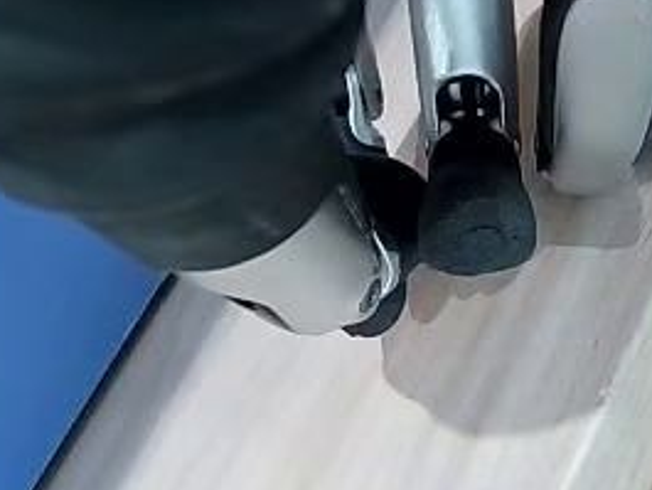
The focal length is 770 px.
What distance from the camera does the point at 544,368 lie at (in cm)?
10.9

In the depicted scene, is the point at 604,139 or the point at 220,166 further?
the point at 604,139

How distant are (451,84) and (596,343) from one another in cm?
4.1

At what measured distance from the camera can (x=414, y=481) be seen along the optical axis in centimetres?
11.7

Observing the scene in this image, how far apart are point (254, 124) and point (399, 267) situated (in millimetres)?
44

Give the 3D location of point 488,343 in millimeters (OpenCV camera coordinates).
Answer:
(25, 15, 117)

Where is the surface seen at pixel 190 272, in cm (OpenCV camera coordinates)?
(-1.4, 0.3, 8.4)

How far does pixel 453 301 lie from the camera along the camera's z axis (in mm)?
123

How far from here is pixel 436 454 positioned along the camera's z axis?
11.5cm

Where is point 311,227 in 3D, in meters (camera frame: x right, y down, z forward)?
(-0.001, -0.002, 0.085)

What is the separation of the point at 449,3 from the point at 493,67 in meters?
0.011

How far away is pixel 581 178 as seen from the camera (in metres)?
0.106

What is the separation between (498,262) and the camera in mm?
97

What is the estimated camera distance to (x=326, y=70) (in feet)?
0.232

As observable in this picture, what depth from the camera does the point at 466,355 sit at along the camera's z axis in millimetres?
119

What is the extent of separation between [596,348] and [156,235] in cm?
6.2

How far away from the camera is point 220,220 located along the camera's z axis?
0.075 m

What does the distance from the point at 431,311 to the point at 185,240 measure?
5.9 centimetres
